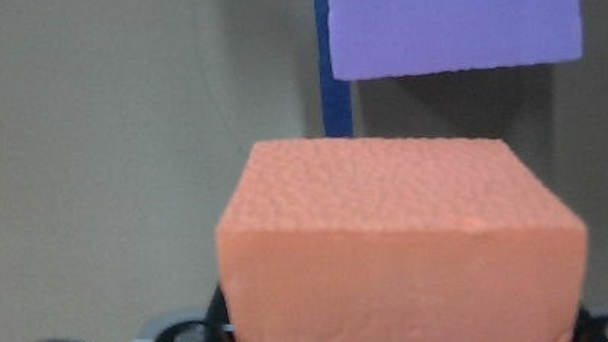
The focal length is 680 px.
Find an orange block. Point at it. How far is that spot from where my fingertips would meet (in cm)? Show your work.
Where the fingertips would meet: pixel (386, 269), depth ≈ 15.9 cm
Orange block: pixel (401, 274), depth ≈ 10.8 cm
Ahead = object depth - fingertip depth = 10.8 - 15.9 = -5.1 cm
Right of the fingertips ≈ -0.1 cm
Down from the fingertips ≈ -1.2 cm
Total distance = sqrt(ahead^2 + right^2 + down^2) = sqrt((-5.1)^2 + (-0.1)^2 + (-1.2)^2) = 5.2 cm
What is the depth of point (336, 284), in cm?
10.8
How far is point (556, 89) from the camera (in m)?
0.219
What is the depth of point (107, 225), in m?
0.247
